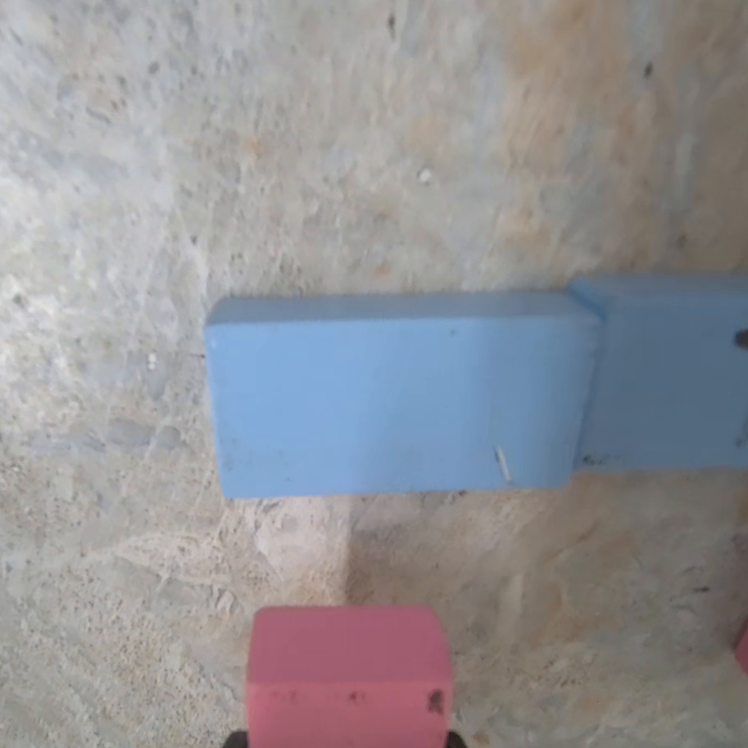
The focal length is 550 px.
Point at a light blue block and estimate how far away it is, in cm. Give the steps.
Location: (369, 393)
Edge pixels: (212, 398), (587, 390)
Size in the image = √((587 − 212)² + (398 − 390)²) = 375 px
Actual size ≈ 6.0 cm
Depth = focal length × actual size / size in the image = 550 × 6.0 / 375 = 8.8 cm
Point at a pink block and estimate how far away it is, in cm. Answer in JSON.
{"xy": [346, 669], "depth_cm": 7.7}
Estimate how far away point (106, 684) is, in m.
0.133
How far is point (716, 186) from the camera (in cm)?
9.0
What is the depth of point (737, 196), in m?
0.091
